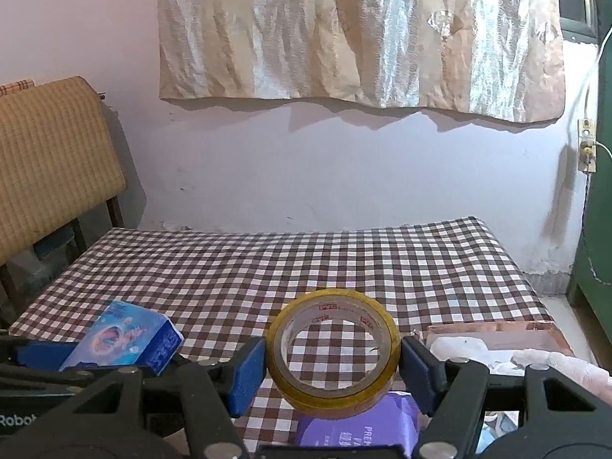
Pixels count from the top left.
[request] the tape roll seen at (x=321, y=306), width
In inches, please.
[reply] About 2 inches.
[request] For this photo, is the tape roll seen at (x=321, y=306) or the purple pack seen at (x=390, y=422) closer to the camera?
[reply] The tape roll.
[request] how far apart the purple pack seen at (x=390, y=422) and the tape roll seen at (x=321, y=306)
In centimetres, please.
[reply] About 17 centimetres.
